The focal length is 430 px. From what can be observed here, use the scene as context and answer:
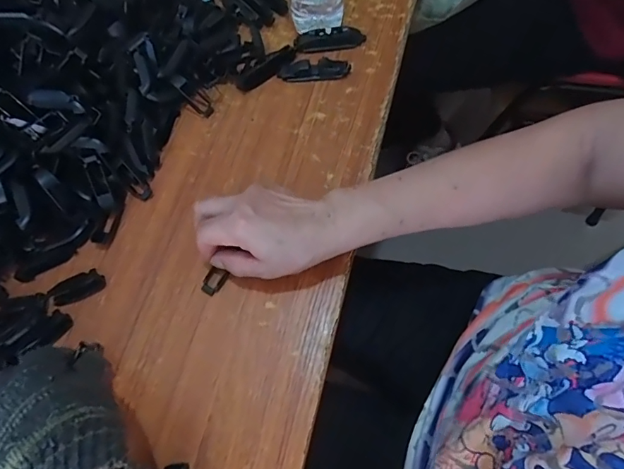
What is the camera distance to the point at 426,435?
0.416m

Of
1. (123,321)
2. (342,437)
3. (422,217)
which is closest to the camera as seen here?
(422,217)

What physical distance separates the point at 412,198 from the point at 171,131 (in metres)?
0.284

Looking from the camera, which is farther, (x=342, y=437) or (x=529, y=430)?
(x=342, y=437)

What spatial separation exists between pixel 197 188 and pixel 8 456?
0.268m

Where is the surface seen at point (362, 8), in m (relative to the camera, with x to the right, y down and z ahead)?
(0.062, -0.279, 0.532)

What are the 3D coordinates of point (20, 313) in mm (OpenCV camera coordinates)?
(-267, 72, 396)

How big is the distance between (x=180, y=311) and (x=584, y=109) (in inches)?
14.97

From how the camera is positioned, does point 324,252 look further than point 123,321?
No

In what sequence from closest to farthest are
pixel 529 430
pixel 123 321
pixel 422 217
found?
pixel 529 430, pixel 422 217, pixel 123 321

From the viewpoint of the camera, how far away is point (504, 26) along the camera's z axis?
2.276ft

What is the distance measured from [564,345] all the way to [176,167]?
1.268 ft

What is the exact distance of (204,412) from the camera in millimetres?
369

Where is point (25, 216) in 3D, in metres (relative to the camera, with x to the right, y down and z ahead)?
(-0.260, -0.016, 0.391)

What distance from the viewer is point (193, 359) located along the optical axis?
15.25 inches

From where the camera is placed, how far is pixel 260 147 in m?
0.468

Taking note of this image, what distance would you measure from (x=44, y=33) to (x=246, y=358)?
1.199 ft

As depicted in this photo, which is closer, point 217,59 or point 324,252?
point 324,252

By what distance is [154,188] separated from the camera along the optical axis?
45.5 centimetres

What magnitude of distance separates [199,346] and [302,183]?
0.189 metres

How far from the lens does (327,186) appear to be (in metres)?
0.445

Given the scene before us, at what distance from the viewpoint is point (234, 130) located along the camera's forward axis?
47.4cm

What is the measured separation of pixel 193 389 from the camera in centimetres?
37.7
